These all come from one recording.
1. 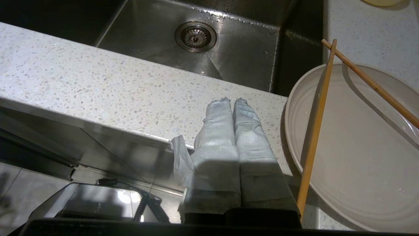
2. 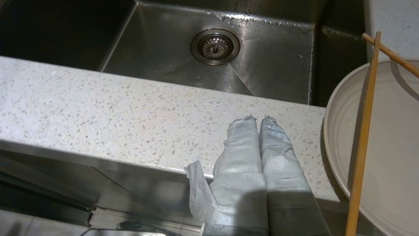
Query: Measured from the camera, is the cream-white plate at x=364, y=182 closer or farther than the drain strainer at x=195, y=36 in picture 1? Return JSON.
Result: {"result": "closer"}
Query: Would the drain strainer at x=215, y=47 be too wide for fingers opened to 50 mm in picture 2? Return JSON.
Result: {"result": true}
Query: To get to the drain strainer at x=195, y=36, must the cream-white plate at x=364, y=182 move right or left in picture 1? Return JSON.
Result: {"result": "left"}
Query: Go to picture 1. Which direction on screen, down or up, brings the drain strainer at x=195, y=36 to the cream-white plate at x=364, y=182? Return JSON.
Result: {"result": "down"}
